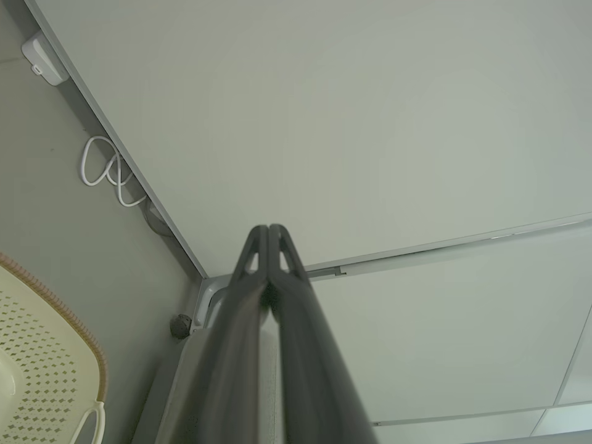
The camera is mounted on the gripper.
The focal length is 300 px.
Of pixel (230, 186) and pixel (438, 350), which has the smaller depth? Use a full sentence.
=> In this photo, of pixel (230, 186) and pixel (438, 350), the one closer to the camera is pixel (230, 186).
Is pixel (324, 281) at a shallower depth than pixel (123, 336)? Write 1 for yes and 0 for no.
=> 0
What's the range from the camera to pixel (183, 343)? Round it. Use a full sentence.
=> The distance between the camera and pixel (183, 343) comes out to 33 inches.
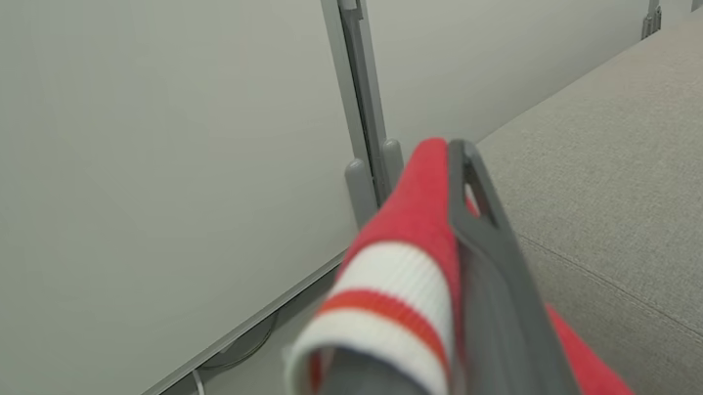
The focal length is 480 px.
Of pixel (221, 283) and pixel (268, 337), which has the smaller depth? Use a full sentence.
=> In this photo, of pixel (221, 283) and pixel (268, 337), the one closer to the camera is pixel (221, 283).
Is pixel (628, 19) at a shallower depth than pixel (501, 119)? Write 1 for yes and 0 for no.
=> 0
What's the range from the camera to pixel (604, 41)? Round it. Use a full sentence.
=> The distance between the camera and pixel (604, 41) comes out to 47 inches.
